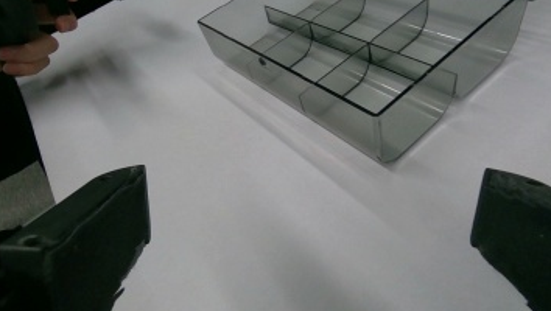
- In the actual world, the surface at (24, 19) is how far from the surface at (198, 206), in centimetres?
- 18.7 centimetres
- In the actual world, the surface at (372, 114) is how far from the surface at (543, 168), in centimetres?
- 8.8 centimetres
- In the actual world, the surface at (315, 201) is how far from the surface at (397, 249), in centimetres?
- 4.8 centimetres
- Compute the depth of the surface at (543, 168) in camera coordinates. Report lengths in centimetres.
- 15.9 centimetres
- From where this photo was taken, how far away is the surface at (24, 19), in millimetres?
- 237 millimetres
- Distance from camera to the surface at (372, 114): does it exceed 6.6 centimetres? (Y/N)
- Y
